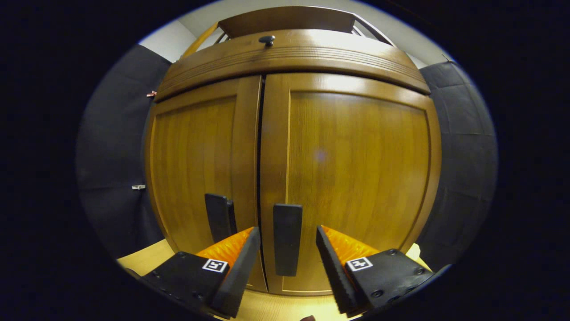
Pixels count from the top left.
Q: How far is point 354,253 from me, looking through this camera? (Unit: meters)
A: 0.071 meters
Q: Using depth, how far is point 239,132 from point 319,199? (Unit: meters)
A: 0.139 meters
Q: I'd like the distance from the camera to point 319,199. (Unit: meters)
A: 0.171 meters
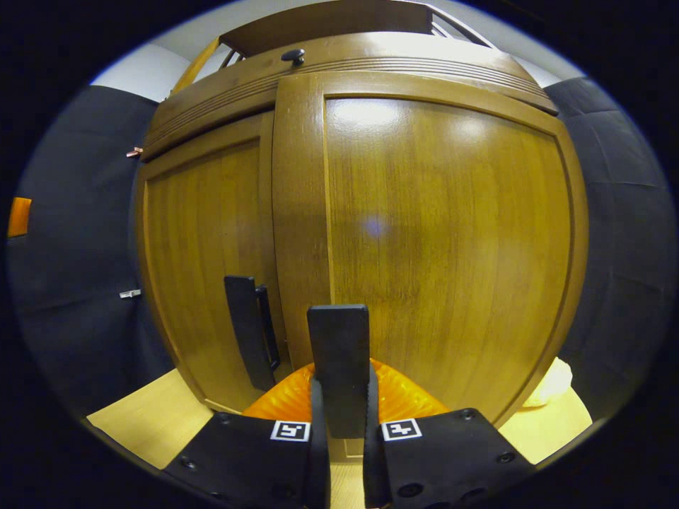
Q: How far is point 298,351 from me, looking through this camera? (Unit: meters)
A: 0.141 meters
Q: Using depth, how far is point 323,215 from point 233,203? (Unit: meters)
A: 0.074 meters
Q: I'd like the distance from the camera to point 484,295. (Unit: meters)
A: 0.137 meters
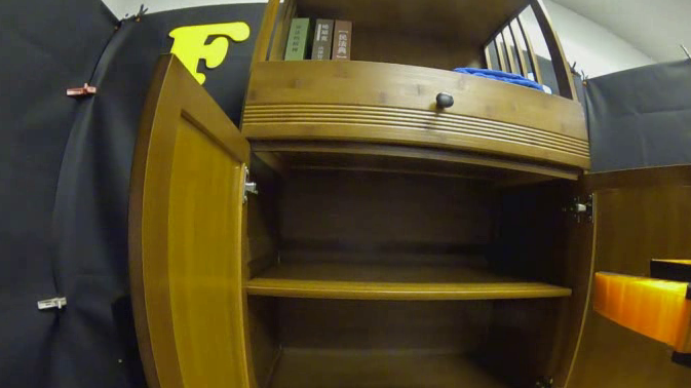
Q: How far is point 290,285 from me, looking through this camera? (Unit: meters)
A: 0.438 meters
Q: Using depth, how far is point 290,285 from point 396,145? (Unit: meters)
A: 0.269 meters
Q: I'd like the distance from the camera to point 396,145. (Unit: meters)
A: 0.455 meters
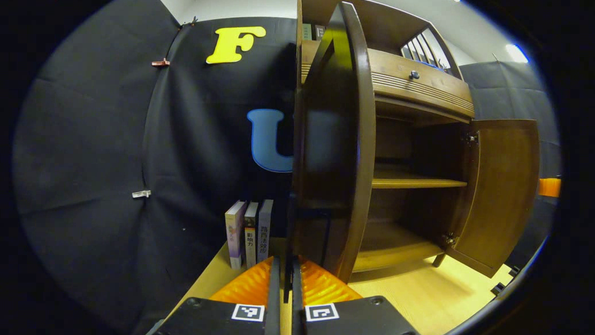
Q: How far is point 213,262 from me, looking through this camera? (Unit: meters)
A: 0.539 meters
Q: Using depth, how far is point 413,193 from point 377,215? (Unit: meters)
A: 0.217 meters
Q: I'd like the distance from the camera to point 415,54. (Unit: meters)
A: 0.592 meters
